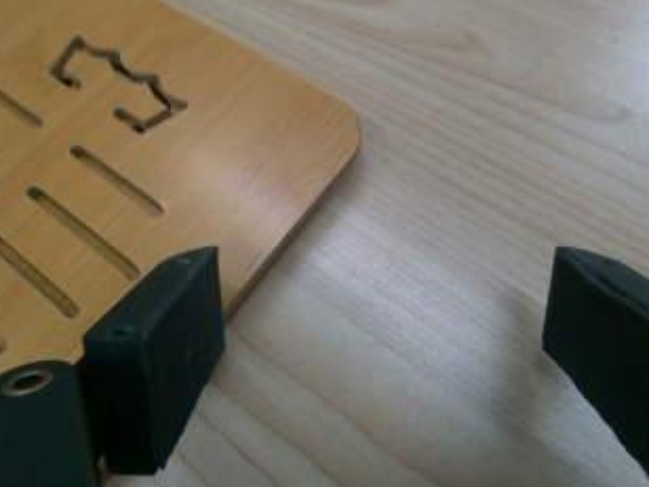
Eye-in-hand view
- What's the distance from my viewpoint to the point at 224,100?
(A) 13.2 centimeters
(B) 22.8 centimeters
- (A) 13.2 centimeters
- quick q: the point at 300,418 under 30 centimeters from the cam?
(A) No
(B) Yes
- (B) Yes
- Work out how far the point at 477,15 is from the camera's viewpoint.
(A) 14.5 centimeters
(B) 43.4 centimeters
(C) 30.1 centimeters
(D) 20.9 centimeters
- (A) 14.5 centimeters
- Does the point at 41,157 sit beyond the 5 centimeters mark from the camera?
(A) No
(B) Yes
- (B) Yes
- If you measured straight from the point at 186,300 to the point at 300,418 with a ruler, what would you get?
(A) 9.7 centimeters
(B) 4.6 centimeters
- (B) 4.6 centimeters
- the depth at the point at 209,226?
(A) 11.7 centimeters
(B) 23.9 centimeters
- (A) 11.7 centimeters
